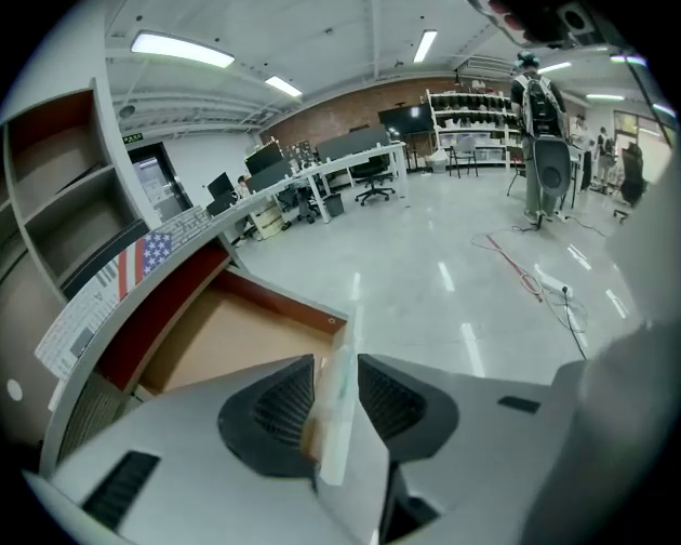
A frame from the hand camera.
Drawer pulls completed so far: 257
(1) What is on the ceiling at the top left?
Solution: A fluorescent light
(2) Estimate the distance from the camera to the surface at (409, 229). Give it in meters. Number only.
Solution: 1.49
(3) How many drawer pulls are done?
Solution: So far, 257 drawer pulls have been completed.
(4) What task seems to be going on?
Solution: The gripper seems to be opening or closing a desk drawer by its front edge.
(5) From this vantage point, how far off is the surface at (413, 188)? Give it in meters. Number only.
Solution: 2.58
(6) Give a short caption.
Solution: A wide-angle view of a gripper at an open drawer in a bright office workshop.
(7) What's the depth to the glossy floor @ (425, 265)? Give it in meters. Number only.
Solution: 1.05
